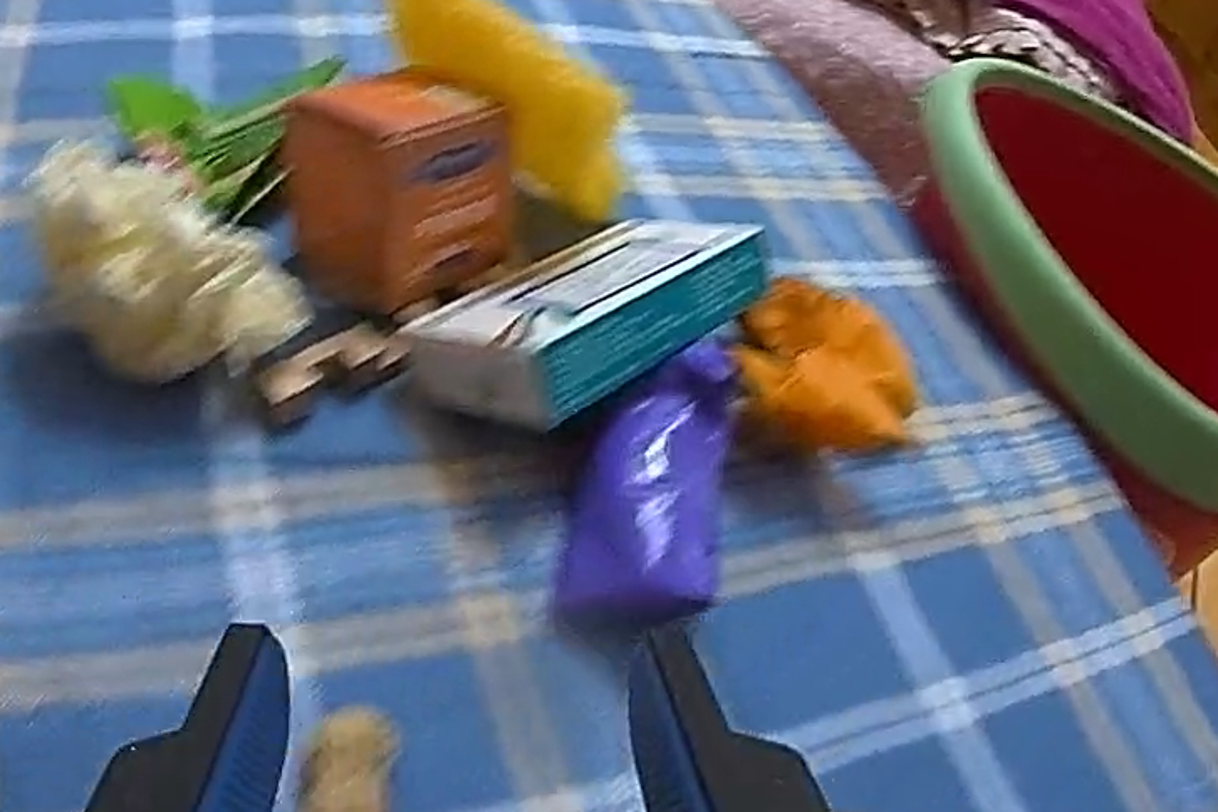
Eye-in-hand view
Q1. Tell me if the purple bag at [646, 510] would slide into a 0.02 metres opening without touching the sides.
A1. No

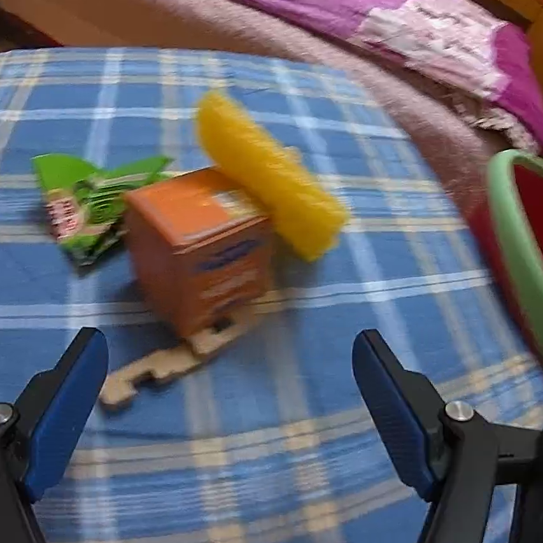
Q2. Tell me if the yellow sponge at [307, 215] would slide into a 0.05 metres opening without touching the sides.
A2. Yes

